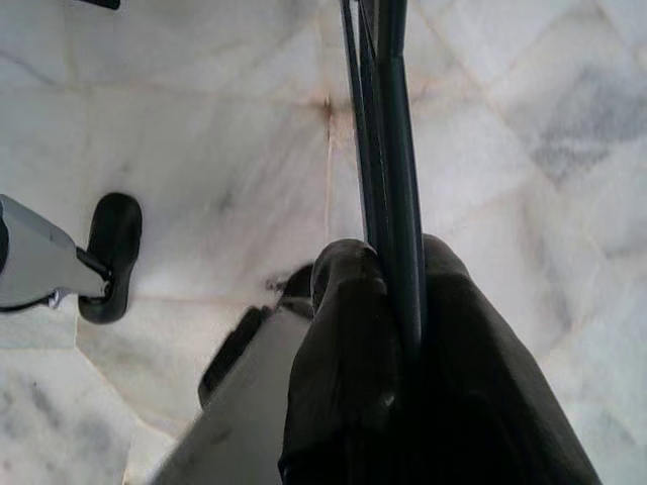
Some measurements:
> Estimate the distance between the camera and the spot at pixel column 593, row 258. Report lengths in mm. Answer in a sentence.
The spot at pixel column 593, row 258 sits about 689 mm away.
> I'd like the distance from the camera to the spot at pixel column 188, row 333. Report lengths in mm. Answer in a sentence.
It's 627 mm away.
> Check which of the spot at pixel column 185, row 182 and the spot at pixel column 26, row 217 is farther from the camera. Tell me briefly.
The spot at pixel column 185, row 182.
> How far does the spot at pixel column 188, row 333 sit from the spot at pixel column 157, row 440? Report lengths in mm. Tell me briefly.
About 177 mm apart.
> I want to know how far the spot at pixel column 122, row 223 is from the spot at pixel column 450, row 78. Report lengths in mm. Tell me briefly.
546 mm
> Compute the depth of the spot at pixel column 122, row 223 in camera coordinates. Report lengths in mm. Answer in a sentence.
The depth is 596 mm.
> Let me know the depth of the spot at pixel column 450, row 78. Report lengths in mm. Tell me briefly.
Maybe 638 mm.
